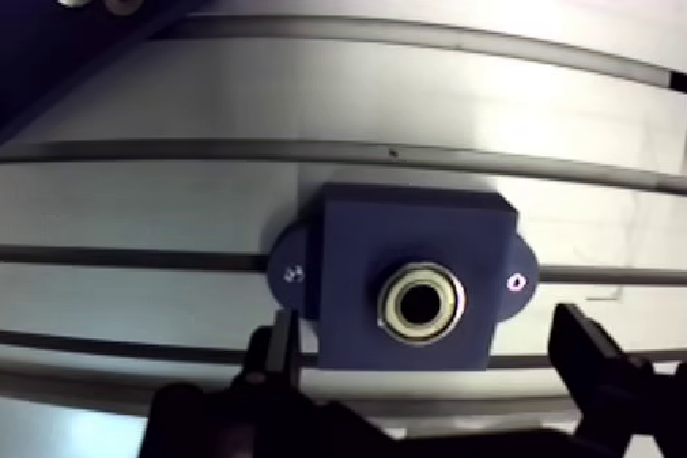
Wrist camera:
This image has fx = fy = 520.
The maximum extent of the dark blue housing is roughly 5 inches.
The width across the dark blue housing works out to 3 inches.
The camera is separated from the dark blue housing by 8 inches.
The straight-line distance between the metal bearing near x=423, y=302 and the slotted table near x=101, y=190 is 6 inches.
